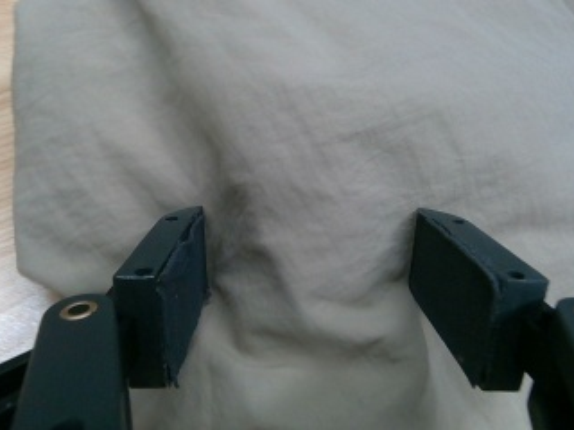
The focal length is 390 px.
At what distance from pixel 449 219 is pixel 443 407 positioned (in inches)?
1.79

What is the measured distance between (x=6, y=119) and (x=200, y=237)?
10.4 cm

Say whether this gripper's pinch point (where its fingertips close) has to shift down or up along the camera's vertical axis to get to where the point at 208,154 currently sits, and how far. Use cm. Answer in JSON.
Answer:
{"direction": "up", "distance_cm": 2.1}

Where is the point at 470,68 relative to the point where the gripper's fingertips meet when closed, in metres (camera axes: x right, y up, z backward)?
(0.051, 0.051, -0.009)

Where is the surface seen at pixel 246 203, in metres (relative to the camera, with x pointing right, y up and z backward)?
(-0.010, 0.003, -0.091)

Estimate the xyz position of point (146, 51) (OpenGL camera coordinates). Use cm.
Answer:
(-3.7, 4.3, -9.9)

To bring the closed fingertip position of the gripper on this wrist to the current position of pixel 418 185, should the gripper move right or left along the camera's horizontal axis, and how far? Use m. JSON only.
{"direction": "right", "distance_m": 0.028}

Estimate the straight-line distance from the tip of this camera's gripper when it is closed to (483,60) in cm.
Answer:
8.2

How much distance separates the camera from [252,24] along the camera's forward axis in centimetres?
9.9

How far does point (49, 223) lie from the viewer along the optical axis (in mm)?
92

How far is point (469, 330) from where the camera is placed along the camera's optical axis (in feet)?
0.252

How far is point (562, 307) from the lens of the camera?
66 millimetres

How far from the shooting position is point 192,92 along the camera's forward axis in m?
0.094

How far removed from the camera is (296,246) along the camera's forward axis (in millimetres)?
91

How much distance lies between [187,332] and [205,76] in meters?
0.060

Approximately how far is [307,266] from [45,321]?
0.175 feet

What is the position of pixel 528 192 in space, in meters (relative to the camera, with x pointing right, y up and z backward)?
(0.067, 0.006, -0.111)

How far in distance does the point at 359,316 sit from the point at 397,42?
0.261 feet

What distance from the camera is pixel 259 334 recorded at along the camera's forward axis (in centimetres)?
9.1

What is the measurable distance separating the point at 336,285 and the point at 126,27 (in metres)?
0.088

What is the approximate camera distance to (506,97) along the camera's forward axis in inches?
4.76

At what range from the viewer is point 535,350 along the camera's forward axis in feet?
0.221
